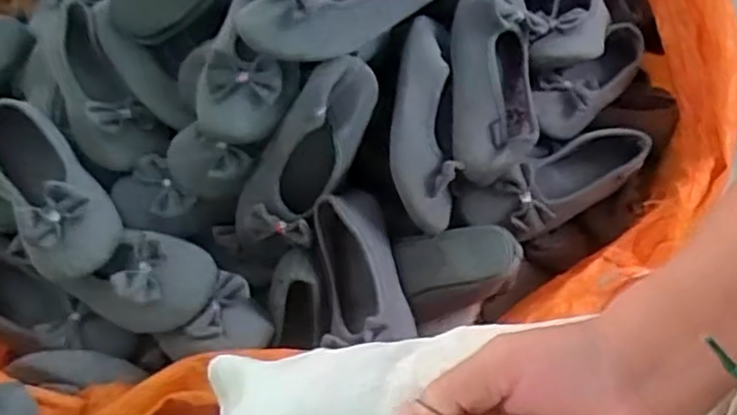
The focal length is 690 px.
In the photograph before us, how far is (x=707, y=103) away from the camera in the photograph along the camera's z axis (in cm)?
76.9

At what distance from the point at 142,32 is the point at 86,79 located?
0.282ft

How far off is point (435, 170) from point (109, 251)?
13.61 inches

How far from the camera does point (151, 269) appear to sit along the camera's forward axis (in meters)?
0.722

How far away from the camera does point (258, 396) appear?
0.398 m

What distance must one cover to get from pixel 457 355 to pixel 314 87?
0.393 meters

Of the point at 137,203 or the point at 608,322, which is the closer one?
the point at 608,322

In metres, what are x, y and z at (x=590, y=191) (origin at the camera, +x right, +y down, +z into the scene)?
(0.251, -0.018, 0.755)

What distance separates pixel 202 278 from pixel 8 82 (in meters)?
0.530

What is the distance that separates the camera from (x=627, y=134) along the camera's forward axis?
0.763 meters

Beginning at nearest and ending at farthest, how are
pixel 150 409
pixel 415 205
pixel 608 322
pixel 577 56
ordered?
pixel 608 322
pixel 150 409
pixel 415 205
pixel 577 56

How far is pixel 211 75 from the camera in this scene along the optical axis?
73.1cm

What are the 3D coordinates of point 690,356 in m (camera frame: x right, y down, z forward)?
(0.146, 0.068, 0.300)

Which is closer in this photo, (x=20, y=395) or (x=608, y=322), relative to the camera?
(x=608, y=322)

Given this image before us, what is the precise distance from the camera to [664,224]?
2.225 ft

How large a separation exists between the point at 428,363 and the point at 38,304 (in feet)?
1.847

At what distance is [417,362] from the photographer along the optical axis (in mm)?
401

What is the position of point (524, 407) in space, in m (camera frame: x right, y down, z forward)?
(0.068, 0.087, 0.295)

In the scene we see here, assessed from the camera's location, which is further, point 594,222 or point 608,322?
point 594,222

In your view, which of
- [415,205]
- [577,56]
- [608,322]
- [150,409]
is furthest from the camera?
[577,56]

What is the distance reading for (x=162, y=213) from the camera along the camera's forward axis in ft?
2.576

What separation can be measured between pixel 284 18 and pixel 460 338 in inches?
15.79

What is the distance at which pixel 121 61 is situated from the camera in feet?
2.785
